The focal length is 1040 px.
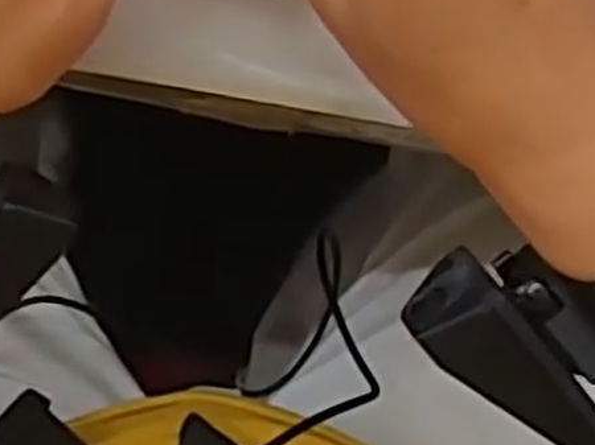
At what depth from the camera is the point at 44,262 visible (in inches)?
12.62

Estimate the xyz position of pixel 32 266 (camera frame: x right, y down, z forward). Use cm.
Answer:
(-7.8, 1.3, 32.0)

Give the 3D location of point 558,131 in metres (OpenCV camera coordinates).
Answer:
(0.063, -0.022, 0.244)

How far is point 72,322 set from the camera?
562mm

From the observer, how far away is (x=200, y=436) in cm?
36.6

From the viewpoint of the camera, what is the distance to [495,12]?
0.229 metres

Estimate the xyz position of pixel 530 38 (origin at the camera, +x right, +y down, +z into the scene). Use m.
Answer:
(0.054, -0.043, 0.236)

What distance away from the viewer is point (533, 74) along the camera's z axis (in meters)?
0.239

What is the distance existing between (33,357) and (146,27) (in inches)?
9.30

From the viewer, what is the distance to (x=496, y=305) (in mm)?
275

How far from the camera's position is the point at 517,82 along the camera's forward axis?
23.8 cm

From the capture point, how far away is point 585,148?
245mm

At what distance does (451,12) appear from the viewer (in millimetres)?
229
